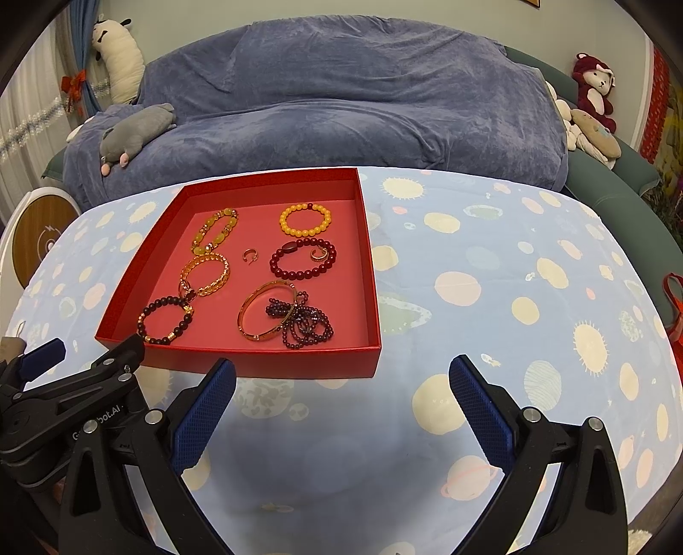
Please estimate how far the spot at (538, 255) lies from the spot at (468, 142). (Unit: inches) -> 25.8
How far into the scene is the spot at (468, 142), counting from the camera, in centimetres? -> 72.6
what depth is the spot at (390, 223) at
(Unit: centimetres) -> 30.8
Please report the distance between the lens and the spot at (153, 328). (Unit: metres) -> 0.214
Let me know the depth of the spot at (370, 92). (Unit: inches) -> 35.7
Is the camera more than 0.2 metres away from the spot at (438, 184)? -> Yes
